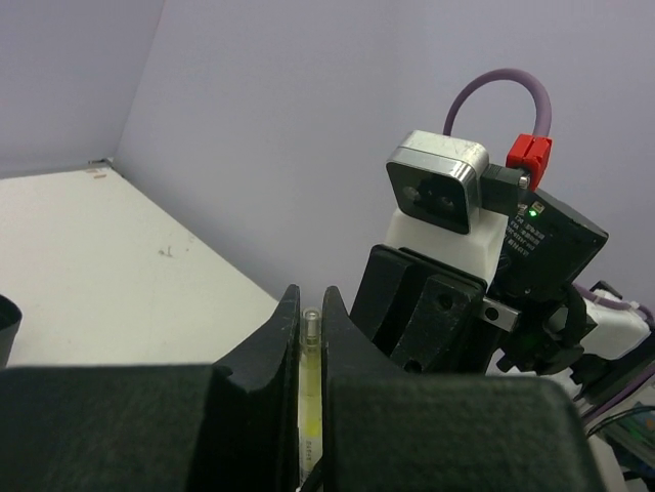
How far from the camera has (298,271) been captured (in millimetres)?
802

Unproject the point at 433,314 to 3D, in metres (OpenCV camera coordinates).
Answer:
(0.044, 0.029, 0.176)

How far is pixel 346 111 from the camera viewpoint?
692 millimetres

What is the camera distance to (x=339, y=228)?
0.750 metres

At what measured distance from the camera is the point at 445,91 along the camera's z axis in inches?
24.86

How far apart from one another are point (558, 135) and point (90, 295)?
0.723 meters

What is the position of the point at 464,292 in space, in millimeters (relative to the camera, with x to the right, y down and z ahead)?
(56, 19, 173)

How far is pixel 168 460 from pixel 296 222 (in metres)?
0.748

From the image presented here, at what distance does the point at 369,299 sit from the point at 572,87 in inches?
22.14

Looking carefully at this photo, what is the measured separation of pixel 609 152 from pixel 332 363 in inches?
25.87

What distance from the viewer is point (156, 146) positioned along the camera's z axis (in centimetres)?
84.4

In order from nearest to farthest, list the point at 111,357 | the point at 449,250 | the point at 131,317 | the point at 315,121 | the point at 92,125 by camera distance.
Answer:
the point at 449,250
the point at 111,357
the point at 131,317
the point at 315,121
the point at 92,125

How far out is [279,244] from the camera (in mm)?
801

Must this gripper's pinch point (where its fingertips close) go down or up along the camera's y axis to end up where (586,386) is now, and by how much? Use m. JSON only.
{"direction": "down", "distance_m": 0.131}

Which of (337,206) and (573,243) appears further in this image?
(337,206)

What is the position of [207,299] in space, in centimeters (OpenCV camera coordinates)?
(-21.6, 8.6, 68.0)

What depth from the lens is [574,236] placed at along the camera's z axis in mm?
226

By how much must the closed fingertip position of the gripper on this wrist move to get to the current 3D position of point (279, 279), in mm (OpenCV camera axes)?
(-103, 37, 671)

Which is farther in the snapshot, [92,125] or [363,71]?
[92,125]

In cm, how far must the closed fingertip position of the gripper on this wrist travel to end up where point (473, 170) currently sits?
9.0

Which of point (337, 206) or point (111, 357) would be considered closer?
point (111, 357)

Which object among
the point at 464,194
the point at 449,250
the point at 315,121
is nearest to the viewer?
the point at 464,194

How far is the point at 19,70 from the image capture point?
0.606 meters

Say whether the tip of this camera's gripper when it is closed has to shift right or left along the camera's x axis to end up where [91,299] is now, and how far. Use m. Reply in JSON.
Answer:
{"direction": "left", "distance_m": 0.333}

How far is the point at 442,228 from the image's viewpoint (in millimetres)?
195

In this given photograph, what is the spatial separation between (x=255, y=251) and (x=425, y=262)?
66.3 cm
